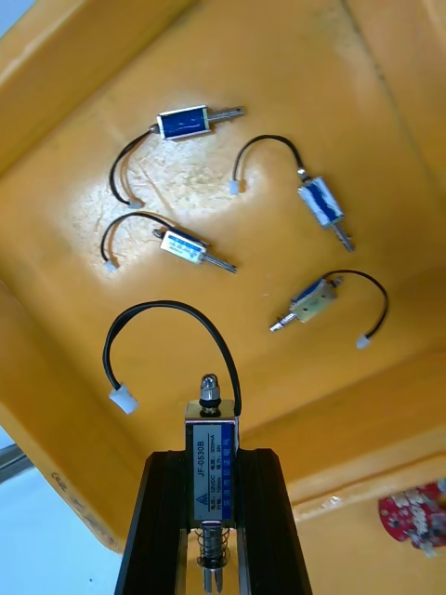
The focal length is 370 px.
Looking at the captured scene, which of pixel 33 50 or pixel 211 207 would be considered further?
pixel 211 207

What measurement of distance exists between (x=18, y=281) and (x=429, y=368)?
0.31 metres

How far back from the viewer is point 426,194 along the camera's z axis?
225 mm

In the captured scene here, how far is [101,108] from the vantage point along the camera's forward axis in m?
0.24

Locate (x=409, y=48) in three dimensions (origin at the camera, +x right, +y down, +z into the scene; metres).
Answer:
(0.099, -0.121, 0.183)

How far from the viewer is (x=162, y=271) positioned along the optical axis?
26.8 cm

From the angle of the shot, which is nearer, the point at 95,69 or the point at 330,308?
the point at 95,69

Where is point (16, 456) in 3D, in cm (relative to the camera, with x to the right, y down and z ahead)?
(-19.1, 16.2, 34.9)

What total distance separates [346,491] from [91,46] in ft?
0.98

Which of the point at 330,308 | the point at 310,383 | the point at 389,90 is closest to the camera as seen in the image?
the point at 389,90

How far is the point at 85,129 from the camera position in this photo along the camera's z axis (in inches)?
9.62

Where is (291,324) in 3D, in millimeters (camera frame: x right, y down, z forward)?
(56, 27, 266)

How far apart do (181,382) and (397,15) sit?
0.27 m

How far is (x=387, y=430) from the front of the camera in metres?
0.22

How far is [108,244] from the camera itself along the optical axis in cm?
26.7

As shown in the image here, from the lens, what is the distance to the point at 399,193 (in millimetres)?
227

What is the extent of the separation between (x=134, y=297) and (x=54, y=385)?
0.10 metres

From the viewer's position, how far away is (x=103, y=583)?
386mm

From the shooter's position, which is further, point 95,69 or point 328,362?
point 328,362

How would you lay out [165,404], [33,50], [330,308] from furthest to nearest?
[165,404]
[330,308]
[33,50]

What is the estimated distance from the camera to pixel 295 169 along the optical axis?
0.23 metres

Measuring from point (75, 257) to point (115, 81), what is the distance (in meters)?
0.12

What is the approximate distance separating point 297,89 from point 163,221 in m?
0.12
